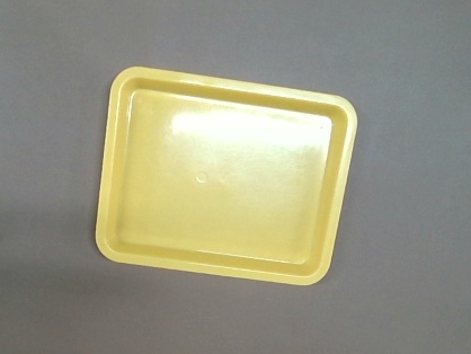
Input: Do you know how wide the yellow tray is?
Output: 33.0 centimeters
